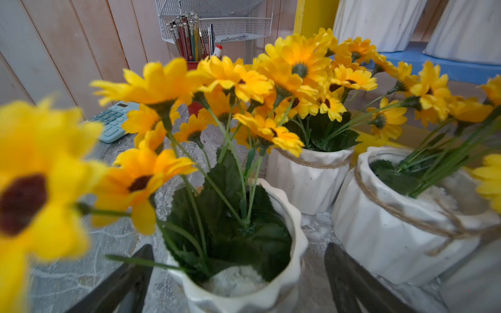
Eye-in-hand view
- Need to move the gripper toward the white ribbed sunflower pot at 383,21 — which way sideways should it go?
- Right
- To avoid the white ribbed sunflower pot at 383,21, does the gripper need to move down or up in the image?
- Down
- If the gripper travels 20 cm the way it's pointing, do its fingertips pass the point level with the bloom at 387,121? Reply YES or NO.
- YES
